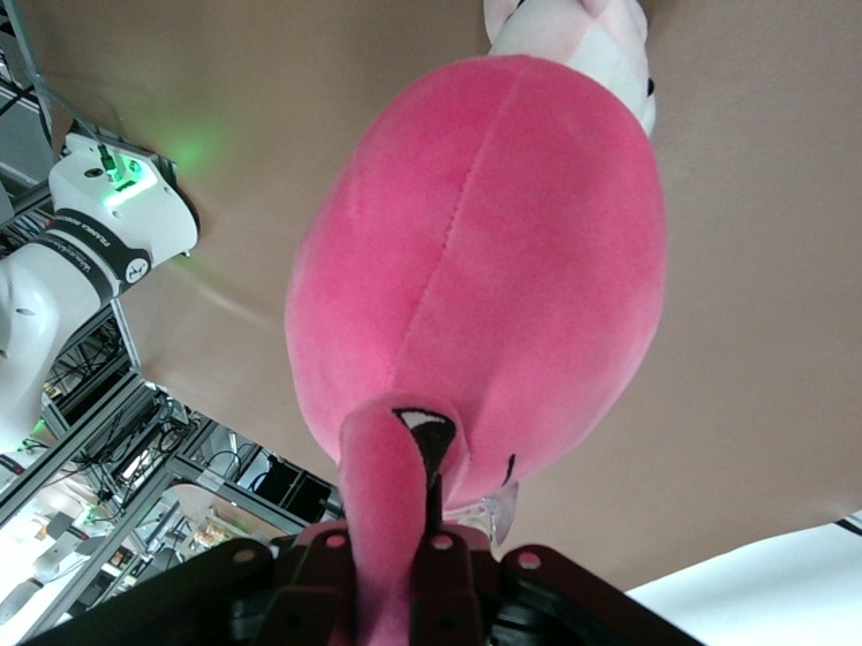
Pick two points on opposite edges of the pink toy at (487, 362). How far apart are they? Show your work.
True size ≈ 11.7 cm
Endpoints: (298, 254), (594, 423)
Apparent size = √((594 − 298)² + (423 − 254)²) = 341 px
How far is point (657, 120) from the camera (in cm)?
41.9
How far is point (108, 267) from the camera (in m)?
0.627
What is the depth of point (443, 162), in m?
0.165
